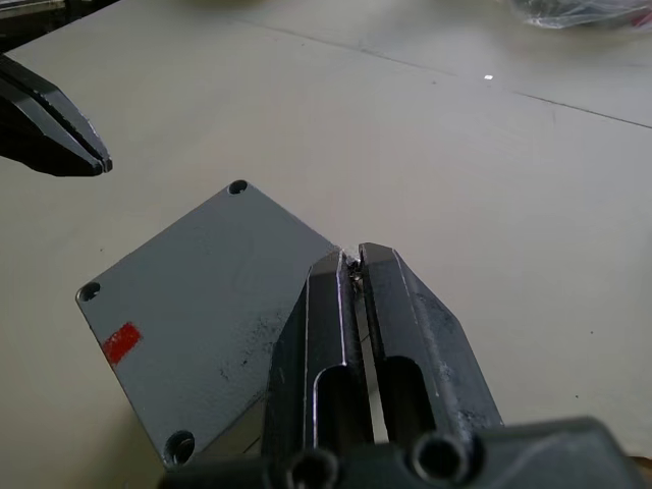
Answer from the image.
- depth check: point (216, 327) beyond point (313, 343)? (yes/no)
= Yes.
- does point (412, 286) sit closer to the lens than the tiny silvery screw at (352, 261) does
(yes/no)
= Yes.
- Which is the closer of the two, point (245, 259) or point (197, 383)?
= point (197, 383)
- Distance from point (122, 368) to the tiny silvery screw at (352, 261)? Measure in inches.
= 2.8
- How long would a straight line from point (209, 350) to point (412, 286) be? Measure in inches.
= 2.3
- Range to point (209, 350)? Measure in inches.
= 4.2
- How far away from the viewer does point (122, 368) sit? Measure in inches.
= 4.3
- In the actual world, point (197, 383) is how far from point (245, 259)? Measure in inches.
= 1.5
